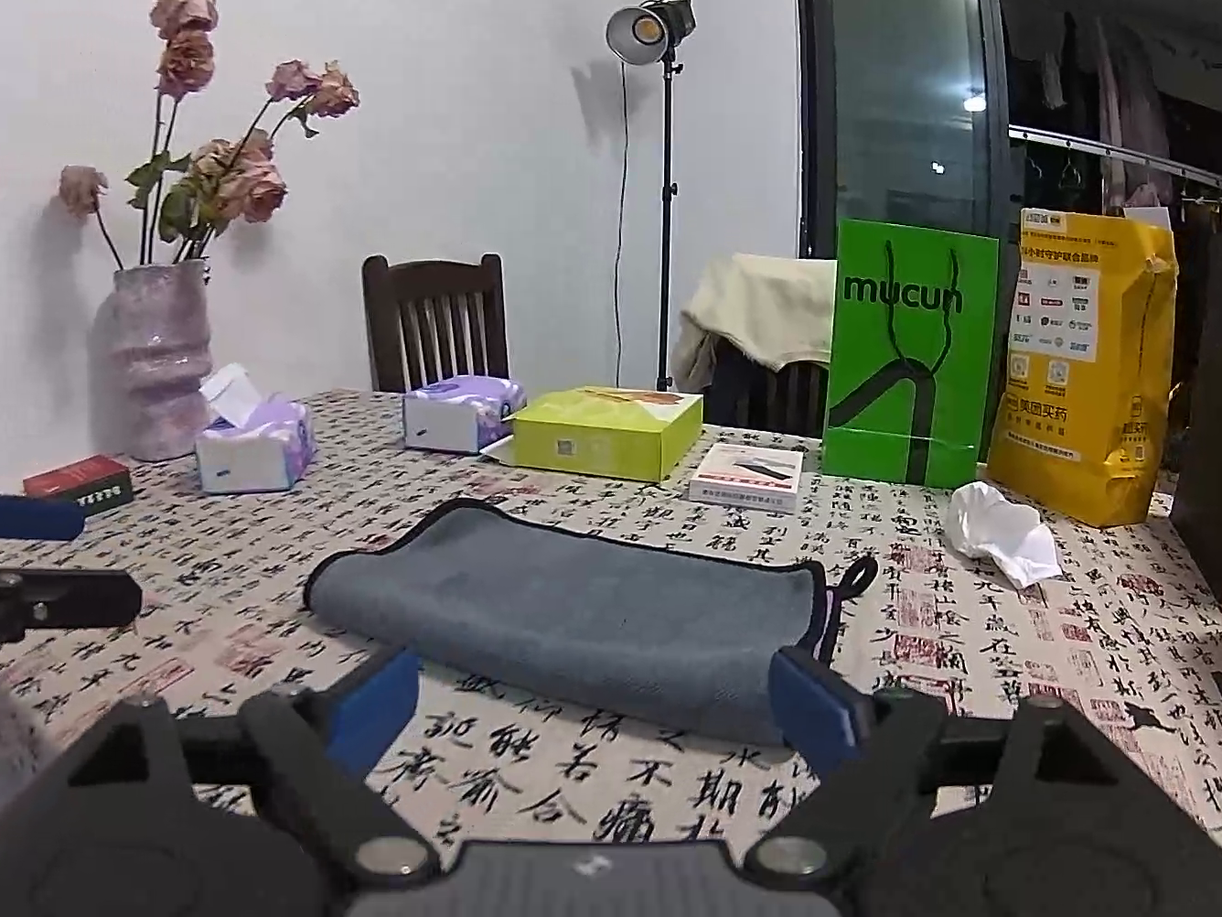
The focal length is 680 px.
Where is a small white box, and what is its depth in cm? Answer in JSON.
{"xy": [748, 477], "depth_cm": 61.5}
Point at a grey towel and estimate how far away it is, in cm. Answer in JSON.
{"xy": [662, 618], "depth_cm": 38.2}
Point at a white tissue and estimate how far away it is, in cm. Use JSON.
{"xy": [982, 523], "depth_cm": 48.3}
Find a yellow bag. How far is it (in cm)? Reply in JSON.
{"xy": [1084, 411], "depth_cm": 55.2}
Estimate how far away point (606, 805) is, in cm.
26.1
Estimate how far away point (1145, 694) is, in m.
0.299
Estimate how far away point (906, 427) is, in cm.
66.8
